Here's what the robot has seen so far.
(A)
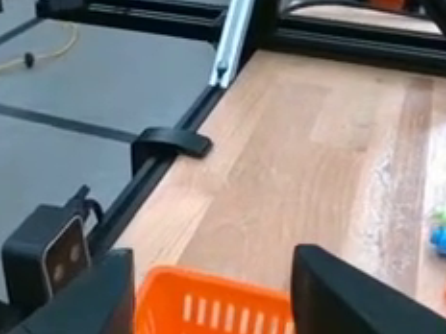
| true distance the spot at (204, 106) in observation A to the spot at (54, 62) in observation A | 221 centimetres |
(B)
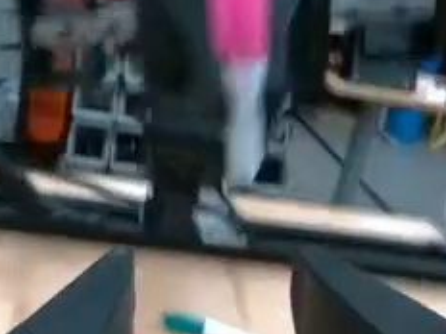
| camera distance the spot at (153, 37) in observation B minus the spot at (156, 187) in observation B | -40 centimetres |
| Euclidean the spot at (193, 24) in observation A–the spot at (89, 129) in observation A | 150 centimetres |
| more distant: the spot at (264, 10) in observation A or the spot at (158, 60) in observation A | the spot at (158, 60) in observation A |
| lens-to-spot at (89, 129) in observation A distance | 214 centimetres |
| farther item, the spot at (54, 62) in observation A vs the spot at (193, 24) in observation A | the spot at (54, 62) in observation A |
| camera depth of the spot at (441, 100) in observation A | 61 centimetres |
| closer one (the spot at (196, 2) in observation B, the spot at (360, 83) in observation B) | the spot at (196, 2) in observation B |
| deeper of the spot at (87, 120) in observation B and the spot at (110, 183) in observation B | the spot at (87, 120) in observation B |
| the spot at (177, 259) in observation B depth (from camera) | 63 centimetres |
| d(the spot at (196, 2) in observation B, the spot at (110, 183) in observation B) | 55 centimetres |
